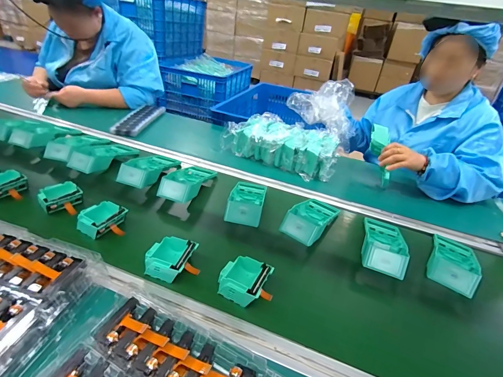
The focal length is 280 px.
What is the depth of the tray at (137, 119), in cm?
106.1
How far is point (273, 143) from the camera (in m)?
0.91
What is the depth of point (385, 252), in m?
0.61
